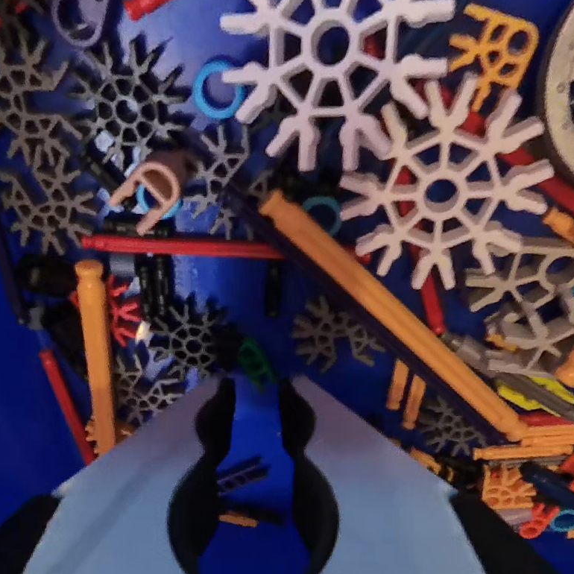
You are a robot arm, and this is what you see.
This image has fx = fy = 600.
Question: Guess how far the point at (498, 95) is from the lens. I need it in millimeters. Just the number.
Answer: 121

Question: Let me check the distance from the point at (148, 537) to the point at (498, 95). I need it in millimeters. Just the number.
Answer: 97

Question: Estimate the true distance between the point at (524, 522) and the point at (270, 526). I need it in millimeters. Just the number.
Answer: 76

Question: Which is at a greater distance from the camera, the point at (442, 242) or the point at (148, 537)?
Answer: point at (442, 242)

